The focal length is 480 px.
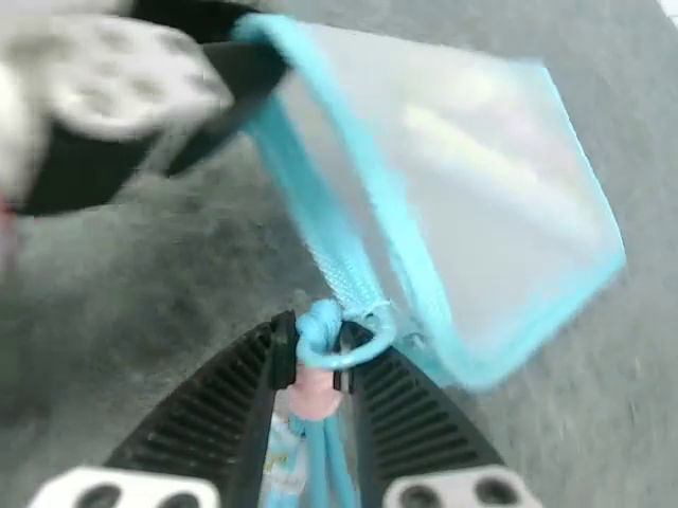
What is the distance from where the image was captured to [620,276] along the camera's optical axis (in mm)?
297

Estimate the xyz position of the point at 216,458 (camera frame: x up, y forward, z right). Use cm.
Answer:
(-3.5, 8.1, -2.2)

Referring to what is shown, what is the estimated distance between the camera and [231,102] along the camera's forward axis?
0.399 feet

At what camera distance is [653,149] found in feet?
1.121

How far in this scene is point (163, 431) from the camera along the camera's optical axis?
0.279 feet

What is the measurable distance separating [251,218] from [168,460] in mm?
165

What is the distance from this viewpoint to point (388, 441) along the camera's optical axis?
0.089m

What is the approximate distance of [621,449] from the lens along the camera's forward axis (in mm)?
265

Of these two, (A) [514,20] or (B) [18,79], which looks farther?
(A) [514,20]

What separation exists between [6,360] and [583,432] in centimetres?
27.8

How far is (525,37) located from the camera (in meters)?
0.324

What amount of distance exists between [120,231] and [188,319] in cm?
5.0

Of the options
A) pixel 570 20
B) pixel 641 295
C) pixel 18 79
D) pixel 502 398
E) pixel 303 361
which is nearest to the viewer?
pixel 18 79

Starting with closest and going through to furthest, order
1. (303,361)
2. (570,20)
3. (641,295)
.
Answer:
(303,361), (641,295), (570,20)

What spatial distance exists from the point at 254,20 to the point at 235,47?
0.015m

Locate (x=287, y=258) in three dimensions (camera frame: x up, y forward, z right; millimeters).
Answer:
(-2, 235, -31)

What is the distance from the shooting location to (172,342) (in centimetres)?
21.1

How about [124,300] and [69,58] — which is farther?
[124,300]

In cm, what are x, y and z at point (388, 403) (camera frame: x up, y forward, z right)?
(-3.1, 9.8, 0.8)

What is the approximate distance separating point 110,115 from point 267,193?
0.505 ft

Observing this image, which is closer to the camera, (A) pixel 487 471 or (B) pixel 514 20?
(A) pixel 487 471

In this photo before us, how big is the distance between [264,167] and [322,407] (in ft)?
0.477

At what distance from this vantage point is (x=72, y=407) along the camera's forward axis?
19.4 cm
